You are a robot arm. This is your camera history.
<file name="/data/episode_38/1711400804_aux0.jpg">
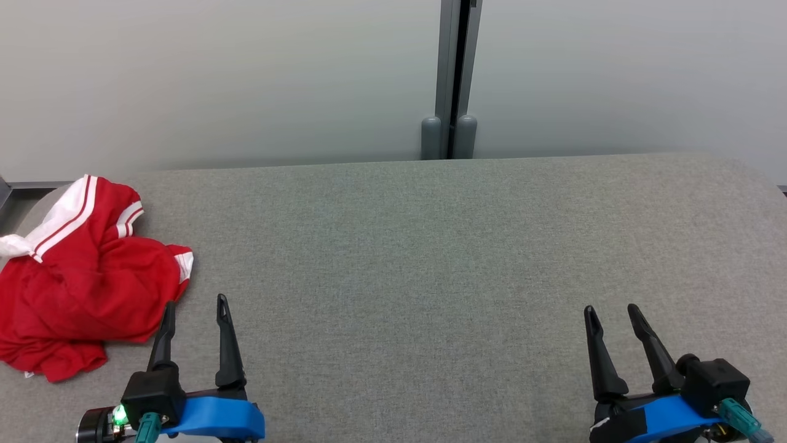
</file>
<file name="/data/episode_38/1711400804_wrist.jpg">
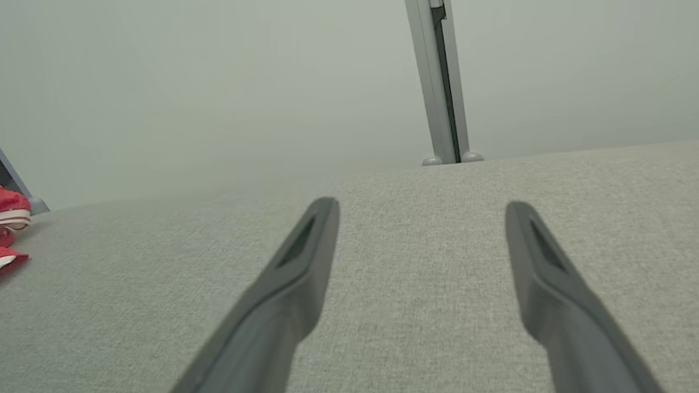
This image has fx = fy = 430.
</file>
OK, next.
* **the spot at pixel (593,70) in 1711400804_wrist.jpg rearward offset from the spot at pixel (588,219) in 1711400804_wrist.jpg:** 29.6 centimeters
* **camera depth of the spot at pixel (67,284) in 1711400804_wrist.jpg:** 41.1 centimeters
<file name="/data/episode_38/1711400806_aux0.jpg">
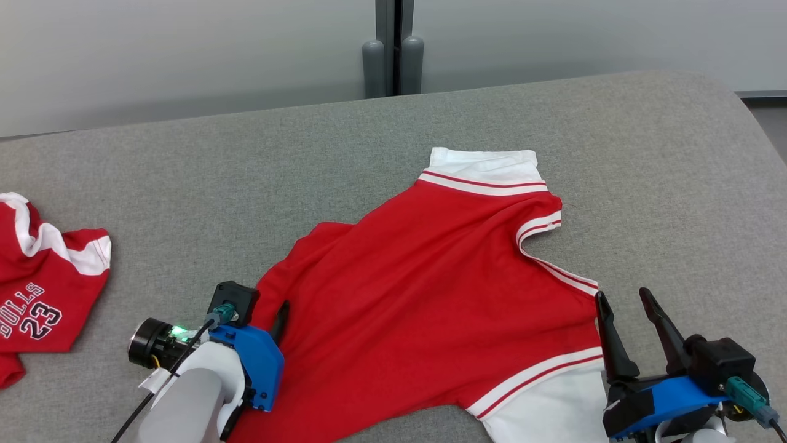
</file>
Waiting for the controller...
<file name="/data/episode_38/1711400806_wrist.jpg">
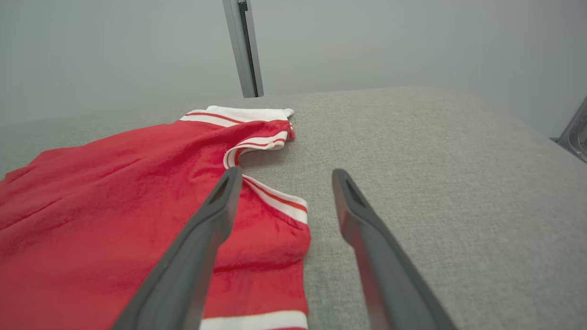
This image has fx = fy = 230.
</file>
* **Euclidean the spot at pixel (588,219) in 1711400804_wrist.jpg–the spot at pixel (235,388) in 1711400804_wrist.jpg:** 29.1 centimeters
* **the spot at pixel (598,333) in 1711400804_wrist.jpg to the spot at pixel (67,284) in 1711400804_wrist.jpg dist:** 45.1 centimeters
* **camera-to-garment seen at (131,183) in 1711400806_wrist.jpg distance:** 19.6 centimeters
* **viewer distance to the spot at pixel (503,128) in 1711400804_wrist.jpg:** 67.5 centimeters
